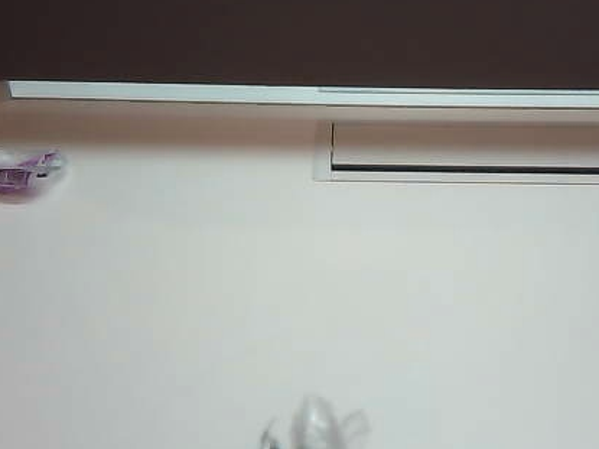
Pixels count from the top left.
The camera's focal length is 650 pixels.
In camera coordinates, the spot at pixel column 516, row 316 has a depth of 35 cm.
By my estimate, the spot at pixel column 54, row 309 is 37 cm from the camera.
Relative to the camera, the spot at pixel column 220, row 116 sits at a depth of 61 cm.
The Euclidean distance from the spot at pixel column 412, row 423 to the spot at pixel column 458, row 32 measures 38 cm.
By my estimate, the spot at pixel column 412, row 423 is 29 cm from the camera.
The nearer to the camera, of the spot at pixel column 276, row 127 and the spot at pixel column 127, row 380, is the spot at pixel column 127, row 380.
